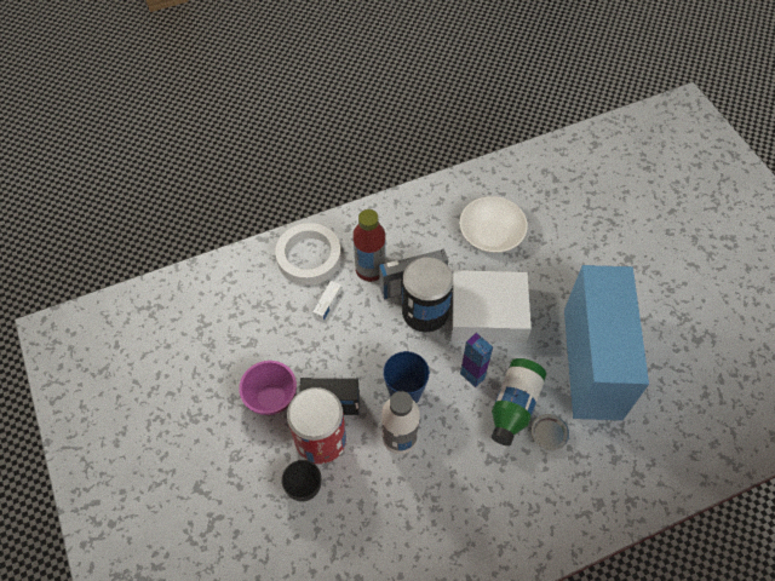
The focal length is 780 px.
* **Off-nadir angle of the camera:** 30°
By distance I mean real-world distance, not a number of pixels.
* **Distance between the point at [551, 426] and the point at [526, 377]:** 8.6 cm
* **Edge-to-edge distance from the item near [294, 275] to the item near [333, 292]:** 1.4 cm
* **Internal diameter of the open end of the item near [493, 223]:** 10.6 cm
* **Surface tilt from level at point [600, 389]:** 90°
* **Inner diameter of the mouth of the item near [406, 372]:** 6.3 cm
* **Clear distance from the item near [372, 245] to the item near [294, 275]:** 2.6 cm
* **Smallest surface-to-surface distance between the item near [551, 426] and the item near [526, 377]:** 0.9 cm
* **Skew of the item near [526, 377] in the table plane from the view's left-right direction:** 66°
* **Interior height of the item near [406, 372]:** 7.4 cm
